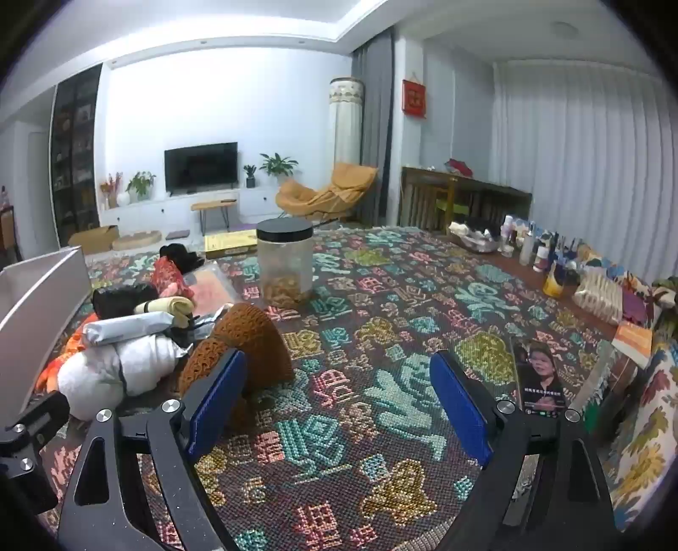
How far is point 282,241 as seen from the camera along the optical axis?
1.139 feet

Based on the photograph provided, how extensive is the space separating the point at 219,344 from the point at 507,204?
11.064ft

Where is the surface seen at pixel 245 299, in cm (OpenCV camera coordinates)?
(-14.3, 3.0, 40.0)

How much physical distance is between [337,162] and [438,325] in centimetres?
272.3

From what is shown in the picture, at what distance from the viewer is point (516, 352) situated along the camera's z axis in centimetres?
28.6

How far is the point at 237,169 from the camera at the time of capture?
2594 millimetres

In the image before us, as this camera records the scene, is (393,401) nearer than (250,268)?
Yes

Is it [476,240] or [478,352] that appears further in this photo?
[476,240]

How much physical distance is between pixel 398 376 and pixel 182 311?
10.03 inches

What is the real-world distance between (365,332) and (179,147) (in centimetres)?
302.0

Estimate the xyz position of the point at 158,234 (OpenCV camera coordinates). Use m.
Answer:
(-1.849, -0.489, 2.257)

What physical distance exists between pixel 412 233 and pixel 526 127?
2.798 meters

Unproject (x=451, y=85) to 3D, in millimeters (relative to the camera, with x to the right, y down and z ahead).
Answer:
(1307, -2209, 2133)

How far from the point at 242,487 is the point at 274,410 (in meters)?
0.087

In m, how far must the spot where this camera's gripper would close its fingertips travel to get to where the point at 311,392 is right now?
0.142

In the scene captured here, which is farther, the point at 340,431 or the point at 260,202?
the point at 260,202

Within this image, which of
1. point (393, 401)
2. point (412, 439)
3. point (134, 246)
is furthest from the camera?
point (134, 246)

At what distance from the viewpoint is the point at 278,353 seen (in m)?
0.239

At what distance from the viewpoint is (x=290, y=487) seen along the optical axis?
0.494ft

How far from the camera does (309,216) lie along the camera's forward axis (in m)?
2.063

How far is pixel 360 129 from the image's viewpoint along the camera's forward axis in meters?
2.565

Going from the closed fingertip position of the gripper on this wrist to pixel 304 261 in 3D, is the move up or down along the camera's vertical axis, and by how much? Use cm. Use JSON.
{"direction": "up", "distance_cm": 6.5}

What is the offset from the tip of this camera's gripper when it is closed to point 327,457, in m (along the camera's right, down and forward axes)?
(-0.007, 0.106, 0.049)

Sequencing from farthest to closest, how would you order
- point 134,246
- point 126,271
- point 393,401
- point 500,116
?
point 500,116, point 134,246, point 126,271, point 393,401

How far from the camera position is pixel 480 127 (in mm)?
2453

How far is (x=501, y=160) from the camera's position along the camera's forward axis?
2517 mm

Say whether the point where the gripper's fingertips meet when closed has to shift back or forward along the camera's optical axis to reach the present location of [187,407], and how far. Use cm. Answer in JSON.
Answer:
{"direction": "back", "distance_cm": 6.2}
